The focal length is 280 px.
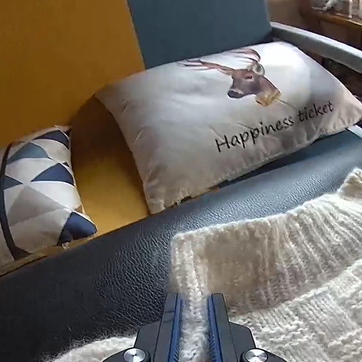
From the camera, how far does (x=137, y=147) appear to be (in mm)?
483

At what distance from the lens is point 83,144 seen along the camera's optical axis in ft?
2.106

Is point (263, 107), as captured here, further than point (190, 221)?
Yes

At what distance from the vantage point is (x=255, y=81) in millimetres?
504

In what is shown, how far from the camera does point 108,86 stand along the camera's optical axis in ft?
1.911

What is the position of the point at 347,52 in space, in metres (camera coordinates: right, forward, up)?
(0.361, 0.491, 0.305)

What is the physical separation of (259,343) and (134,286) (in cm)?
7.7

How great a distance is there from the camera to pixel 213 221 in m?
0.172

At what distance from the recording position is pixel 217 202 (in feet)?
0.615

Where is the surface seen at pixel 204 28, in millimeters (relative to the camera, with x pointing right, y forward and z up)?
(54, 619, 386)

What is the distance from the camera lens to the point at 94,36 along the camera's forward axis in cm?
54.5

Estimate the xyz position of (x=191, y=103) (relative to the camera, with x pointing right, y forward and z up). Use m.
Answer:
(0.018, 0.482, 0.139)

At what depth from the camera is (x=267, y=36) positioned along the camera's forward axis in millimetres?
677

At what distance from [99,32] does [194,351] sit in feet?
2.085

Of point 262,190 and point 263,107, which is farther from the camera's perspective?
point 263,107

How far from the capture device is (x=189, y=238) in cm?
12.9

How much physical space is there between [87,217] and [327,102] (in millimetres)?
513

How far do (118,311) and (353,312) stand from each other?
0.395 feet

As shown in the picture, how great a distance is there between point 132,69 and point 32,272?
55.0 centimetres

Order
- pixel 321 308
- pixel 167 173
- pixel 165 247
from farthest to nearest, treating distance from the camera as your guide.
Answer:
pixel 167 173 → pixel 165 247 → pixel 321 308

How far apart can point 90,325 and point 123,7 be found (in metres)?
0.634

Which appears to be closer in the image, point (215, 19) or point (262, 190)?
point (262, 190)

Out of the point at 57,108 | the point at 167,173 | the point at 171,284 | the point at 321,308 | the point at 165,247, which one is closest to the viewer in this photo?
the point at 321,308
